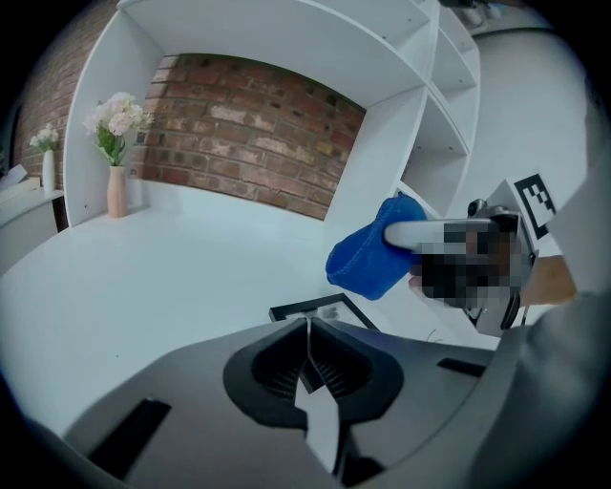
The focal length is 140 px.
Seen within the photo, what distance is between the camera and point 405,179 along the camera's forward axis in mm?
494

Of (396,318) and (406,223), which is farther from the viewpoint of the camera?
(396,318)

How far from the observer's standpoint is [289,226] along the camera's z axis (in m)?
0.475

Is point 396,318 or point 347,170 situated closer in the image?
point 396,318

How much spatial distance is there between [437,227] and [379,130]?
0.356 m

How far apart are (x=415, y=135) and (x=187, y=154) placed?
0.631 m

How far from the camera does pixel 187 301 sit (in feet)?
0.500

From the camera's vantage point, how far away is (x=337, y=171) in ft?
1.664

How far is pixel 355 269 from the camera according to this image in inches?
5.41

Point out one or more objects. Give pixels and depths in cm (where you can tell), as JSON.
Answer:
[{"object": "brick back wall", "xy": [248, 100]}, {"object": "white table", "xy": [144, 287]}, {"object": "blue cloth", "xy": [370, 257], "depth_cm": 13.8}]

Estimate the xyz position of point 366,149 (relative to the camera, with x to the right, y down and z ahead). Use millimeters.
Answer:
(156, -266, 339)

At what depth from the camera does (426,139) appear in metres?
0.335

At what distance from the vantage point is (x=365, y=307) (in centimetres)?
26.9

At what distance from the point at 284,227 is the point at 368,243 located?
1.197ft

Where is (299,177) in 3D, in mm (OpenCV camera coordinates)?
(-36, -246, 483)

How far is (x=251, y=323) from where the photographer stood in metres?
0.168

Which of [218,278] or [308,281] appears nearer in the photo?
[218,278]

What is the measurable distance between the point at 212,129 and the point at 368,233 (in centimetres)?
54.7
